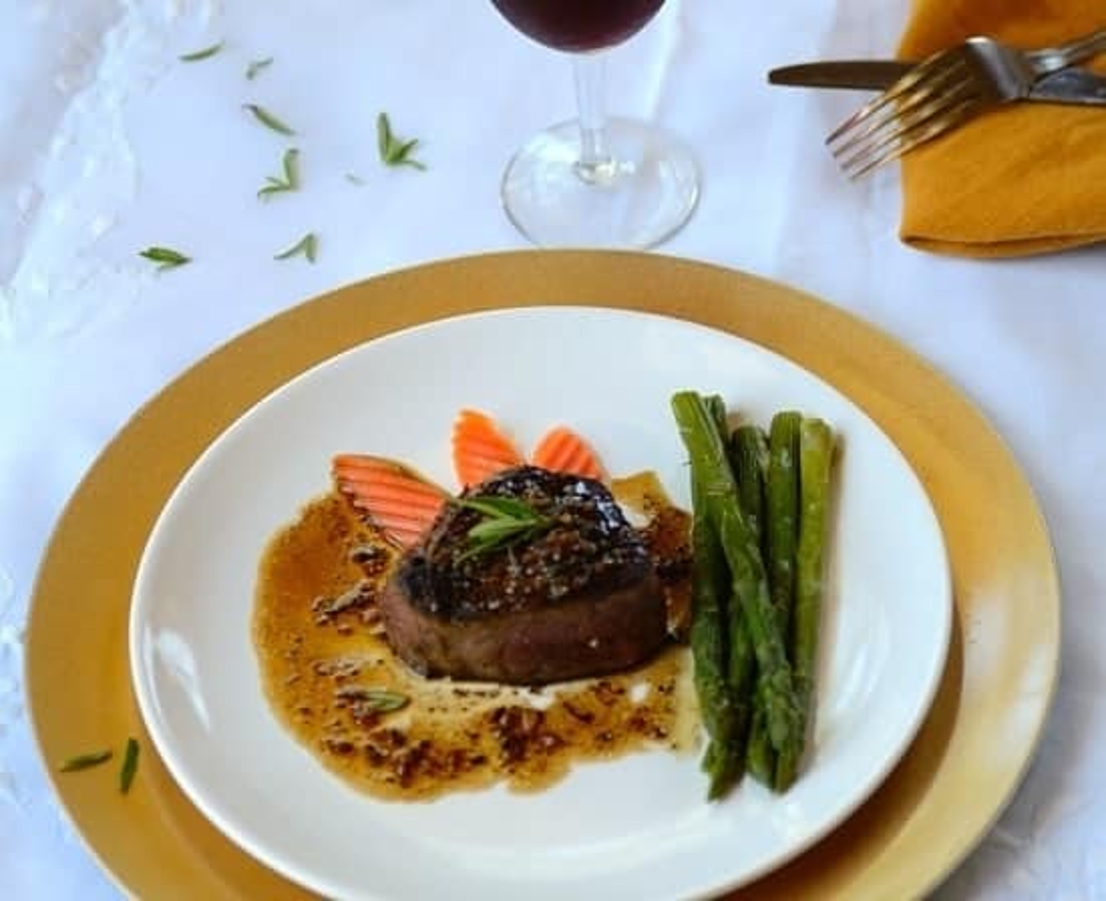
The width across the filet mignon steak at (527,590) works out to 8.4cm.
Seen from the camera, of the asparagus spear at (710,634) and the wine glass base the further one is the wine glass base.
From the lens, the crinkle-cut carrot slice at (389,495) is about 81.8cm away.
